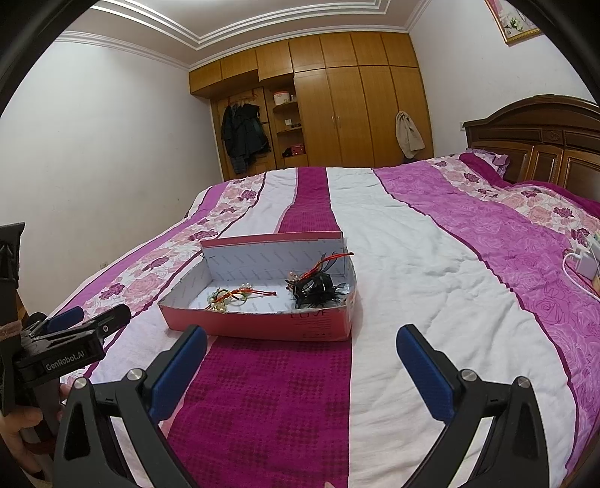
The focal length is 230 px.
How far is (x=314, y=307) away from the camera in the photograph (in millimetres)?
316

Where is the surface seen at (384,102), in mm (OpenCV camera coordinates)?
(983, -1844, 2092)

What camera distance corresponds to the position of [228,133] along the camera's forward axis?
9.357 ft

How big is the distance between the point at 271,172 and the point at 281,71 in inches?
74.04

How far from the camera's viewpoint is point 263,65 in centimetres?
205.1

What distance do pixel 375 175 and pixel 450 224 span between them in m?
0.759

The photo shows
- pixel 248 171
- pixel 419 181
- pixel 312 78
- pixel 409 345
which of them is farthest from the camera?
pixel 248 171

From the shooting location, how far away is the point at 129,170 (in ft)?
4.994

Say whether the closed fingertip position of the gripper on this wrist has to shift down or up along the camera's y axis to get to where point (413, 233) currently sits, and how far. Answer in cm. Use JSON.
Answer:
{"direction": "up", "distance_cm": 10.1}

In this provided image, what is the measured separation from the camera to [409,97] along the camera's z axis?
200.1 centimetres

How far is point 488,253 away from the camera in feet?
1.175

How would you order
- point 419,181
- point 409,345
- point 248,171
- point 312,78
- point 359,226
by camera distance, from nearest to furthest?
point 409,345
point 359,226
point 419,181
point 312,78
point 248,171

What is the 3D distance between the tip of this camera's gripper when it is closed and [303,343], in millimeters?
144

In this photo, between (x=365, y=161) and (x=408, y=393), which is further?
(x=365, y=161)

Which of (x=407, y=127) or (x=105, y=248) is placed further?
(x=407, y=127)

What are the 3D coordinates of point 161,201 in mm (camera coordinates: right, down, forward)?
(-1415, -604, 1987)

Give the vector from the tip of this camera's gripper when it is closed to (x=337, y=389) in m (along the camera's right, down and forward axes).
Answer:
(0.035, 0.088, 0.068)

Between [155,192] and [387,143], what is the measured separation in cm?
259.2

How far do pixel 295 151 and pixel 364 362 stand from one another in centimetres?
292.7

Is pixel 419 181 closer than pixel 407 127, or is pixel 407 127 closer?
pixel 419 181

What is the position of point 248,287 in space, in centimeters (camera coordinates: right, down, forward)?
(-8.9, 4.7, 39.1)

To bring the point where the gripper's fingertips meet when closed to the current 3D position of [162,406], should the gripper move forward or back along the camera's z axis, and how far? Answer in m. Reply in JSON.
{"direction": "back", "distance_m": 0.071}

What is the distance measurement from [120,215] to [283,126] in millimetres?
2371

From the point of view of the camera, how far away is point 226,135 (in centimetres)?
287.3

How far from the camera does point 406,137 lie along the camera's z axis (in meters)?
2.183

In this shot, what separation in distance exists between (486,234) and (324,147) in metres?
2.376

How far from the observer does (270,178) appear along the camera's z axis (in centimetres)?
133.7
